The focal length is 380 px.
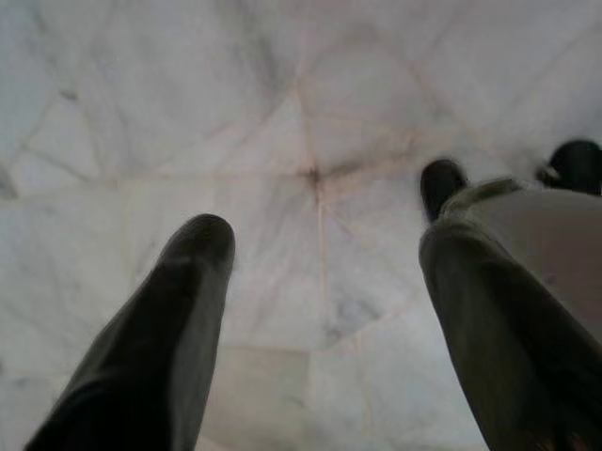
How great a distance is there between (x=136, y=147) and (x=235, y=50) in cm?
23.7

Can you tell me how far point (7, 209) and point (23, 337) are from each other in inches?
11.66

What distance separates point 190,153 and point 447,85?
0.41m

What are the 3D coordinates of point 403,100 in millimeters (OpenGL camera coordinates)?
(151, 180, -557)

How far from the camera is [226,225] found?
103 millimetres

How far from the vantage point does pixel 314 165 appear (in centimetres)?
59.8

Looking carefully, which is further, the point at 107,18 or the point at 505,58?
the point at 107,18

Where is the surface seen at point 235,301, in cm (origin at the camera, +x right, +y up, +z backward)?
(-11.7, -14.1, -66.3)

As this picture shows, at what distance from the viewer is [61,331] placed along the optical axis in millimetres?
797

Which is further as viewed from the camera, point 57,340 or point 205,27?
point 57,340

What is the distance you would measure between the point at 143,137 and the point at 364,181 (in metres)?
0.38

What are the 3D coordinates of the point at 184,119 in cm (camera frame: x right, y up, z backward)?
(-19.3, 16.8, -61.9)

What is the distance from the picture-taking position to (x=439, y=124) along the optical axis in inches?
21.83

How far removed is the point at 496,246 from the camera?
0.08 metres

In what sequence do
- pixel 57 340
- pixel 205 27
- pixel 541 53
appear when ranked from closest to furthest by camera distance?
pixel 541 53
pixel 205 27
pixel 57 340

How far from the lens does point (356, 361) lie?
0.64 meters

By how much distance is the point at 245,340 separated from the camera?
674mm

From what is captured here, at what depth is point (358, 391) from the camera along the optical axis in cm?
65.2

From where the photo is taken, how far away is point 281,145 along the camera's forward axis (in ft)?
1.97

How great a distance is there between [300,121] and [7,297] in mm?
742

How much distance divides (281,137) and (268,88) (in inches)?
3.06

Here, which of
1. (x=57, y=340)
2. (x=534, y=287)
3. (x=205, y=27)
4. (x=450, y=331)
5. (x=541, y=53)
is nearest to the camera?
(x=534, y=287)

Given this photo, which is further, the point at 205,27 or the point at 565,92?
the point at 205,27
